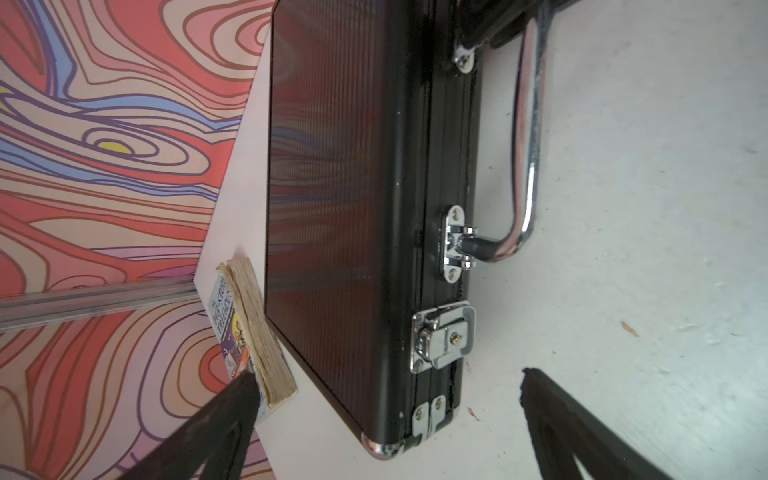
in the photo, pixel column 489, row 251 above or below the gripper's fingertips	Above
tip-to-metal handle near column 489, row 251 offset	Right: 4.4 cm, then up: 3.1 cm, then forward: 3.7 cm
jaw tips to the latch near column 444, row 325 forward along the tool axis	3.3 cm
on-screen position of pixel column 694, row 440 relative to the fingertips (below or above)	Below
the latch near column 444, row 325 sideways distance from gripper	Right: 2.8 cm
